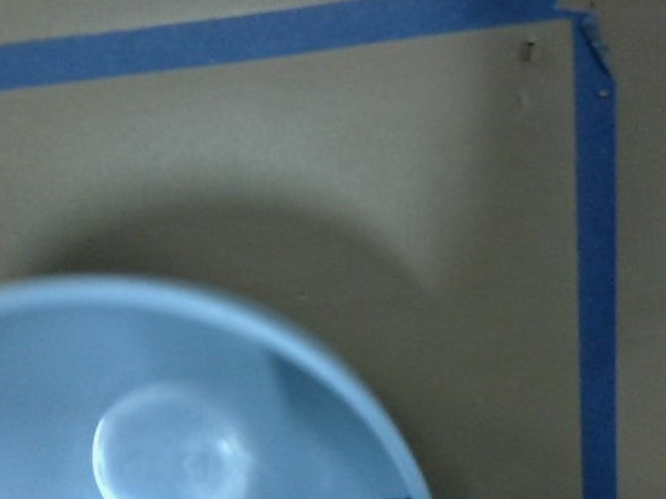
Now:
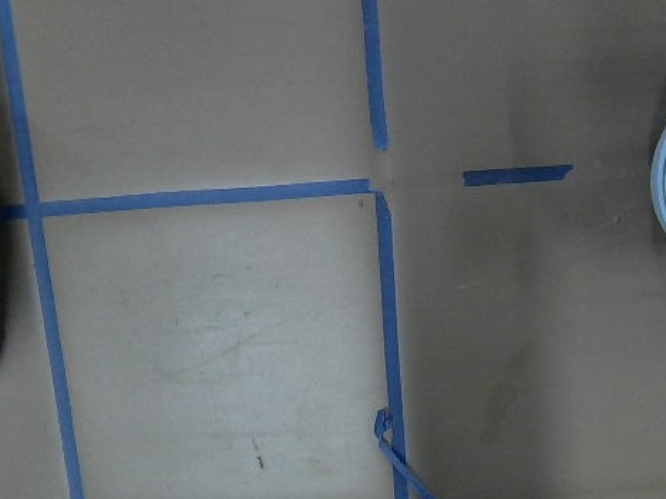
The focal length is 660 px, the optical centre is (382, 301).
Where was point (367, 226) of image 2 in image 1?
[547, 122]
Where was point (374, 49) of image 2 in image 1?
out of view
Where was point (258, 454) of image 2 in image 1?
out of view
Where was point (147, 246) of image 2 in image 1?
out of view
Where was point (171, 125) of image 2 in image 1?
out of view
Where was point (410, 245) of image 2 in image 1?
[665, 169]
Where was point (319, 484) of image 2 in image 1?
out of view
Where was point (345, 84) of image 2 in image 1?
out of view
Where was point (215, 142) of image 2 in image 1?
out of view
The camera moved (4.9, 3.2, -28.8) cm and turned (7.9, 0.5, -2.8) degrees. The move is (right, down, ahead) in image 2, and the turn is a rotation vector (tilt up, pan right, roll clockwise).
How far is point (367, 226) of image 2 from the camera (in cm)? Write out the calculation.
In image 1: (547, 122)
Lens distortion: small
Without the rotation = (547, 122) rotated by (-7.9, -0.5, 2.8) degrees = (543, 225)
Disparity in x = 543 − 367 = 176 px
Pixels from centre = 543 − 382 = 161 px
Depth = (focal length × move right − pixels from centre × move ahead) / disparity = (660 × 4.9 − 161 × (-28.8)) / 176 = (3234 − (-4636.8)) / 176 = 7870.8 / 176 = 44.7 cm
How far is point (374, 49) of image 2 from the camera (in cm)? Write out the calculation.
In image 1: out of view, so can't triangulate
Depth ≈ 43.0 cm
